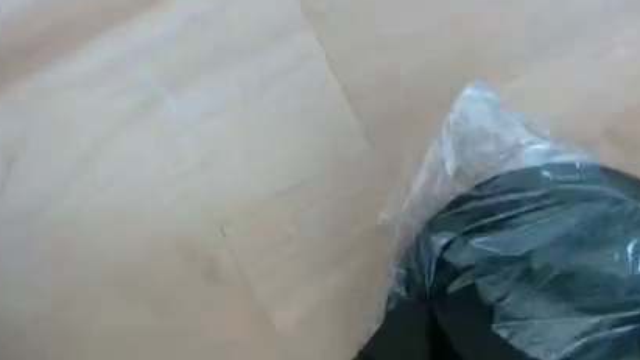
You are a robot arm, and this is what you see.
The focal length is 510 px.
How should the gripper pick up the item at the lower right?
Grip it firmly through the loose plastic so that it doesn't slip out.

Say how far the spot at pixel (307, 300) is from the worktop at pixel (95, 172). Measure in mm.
Best guess: 53 mm.

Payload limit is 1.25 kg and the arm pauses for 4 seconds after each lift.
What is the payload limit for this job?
1.25 kg

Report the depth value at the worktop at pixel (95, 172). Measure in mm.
That's 115 mm.

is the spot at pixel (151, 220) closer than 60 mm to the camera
no

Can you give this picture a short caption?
Dark item in clear plastic on pale wood

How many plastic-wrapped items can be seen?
Just one

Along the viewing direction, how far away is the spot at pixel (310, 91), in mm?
About 107 mm.

